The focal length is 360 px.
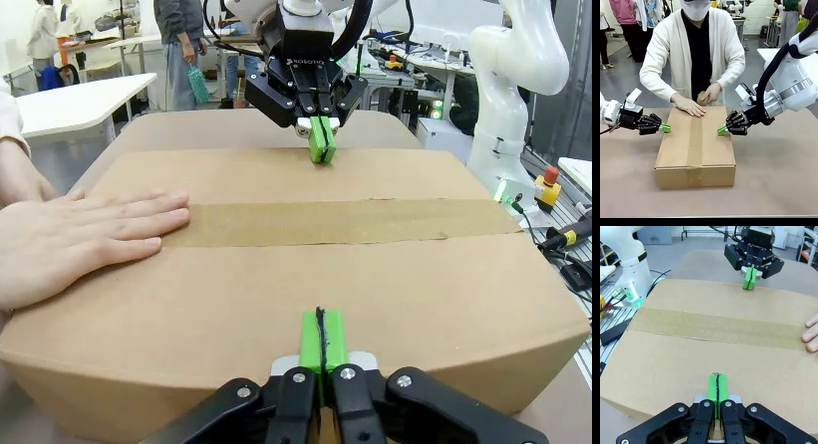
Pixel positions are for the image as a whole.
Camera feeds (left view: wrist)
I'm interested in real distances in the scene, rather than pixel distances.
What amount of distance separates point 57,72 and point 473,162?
3.368 m

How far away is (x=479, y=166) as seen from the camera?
2.228 ft

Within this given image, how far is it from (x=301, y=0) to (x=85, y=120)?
74.3 cm

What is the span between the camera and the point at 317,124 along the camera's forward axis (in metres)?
0.310

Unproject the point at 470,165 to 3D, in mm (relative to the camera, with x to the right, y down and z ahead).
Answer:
(373, -121, 709)

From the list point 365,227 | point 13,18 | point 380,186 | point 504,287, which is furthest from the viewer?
point 13,18

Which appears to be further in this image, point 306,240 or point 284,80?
point 284,80

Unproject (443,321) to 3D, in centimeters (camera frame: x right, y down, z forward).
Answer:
(7.9, 5.3, 17.7)

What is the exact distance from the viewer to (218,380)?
14.6 cm

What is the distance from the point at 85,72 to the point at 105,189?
3657 mm

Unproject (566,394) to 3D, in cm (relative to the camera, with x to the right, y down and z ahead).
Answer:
(23.7, 14.9, 22.5)

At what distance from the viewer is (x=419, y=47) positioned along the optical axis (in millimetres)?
2101

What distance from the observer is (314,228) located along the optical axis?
23.9 cm

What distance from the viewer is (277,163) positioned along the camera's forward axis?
316 millimetres

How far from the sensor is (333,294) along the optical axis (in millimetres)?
193

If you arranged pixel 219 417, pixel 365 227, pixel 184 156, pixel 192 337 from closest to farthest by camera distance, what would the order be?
pixel 219 417 < pixel 192 337 < pixel 365 227 < pixel 184 156

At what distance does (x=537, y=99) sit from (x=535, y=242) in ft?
11.100

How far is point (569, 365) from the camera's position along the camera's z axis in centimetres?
24.8

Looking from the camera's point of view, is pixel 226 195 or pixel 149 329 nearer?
pixel 149 329

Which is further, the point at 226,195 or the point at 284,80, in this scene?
the point at 284,80

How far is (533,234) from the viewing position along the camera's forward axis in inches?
25.95

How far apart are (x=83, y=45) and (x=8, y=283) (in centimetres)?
399.4

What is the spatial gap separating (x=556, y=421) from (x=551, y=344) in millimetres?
124
